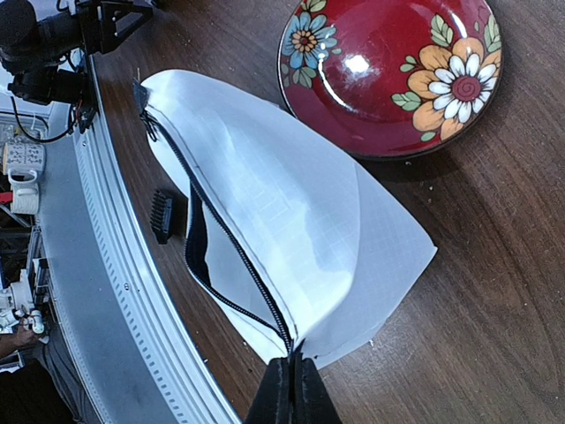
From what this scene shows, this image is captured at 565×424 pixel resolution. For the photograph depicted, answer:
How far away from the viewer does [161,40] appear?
32.6 centimetres

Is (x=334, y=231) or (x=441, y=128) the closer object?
(x=334, y=231)

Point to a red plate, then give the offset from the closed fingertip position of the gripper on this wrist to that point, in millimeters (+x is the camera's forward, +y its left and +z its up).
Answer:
[388, 79], offset (86, -66, 140)

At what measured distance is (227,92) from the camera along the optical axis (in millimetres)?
142

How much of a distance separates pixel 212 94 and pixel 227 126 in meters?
0.028

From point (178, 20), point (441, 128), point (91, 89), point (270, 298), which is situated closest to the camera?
point (270, 298)

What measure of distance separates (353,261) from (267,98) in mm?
174

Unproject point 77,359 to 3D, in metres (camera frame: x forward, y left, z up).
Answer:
(0.542, 0.510, -0.363)

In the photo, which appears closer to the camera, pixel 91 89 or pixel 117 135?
pixel 117 135

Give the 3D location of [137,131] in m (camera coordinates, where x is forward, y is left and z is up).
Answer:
(0.348, 0.194, 0.102)

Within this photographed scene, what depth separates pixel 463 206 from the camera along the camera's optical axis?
162mm

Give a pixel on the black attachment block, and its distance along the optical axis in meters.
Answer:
(161, 215), 0.301 meters

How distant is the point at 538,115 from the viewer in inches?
5.24

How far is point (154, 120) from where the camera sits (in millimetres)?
131

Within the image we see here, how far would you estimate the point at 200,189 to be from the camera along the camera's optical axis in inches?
4.66

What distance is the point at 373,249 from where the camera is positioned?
0.121m

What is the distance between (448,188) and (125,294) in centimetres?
40.1

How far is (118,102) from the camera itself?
1.257 ft

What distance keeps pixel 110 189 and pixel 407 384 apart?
1.408 ft

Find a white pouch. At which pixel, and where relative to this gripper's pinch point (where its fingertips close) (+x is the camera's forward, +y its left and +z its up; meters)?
(282, 212), offset (0.022, 0.003, 0.054)
